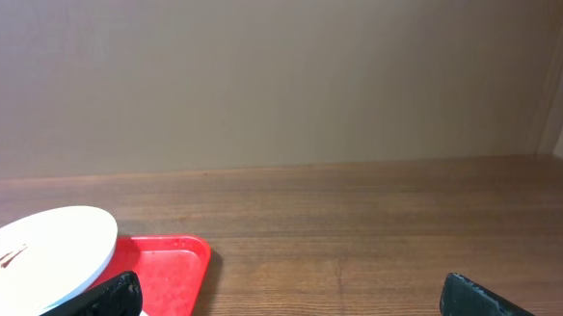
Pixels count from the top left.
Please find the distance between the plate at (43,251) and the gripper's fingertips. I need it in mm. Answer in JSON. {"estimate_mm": 435}
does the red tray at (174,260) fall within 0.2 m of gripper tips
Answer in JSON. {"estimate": false}
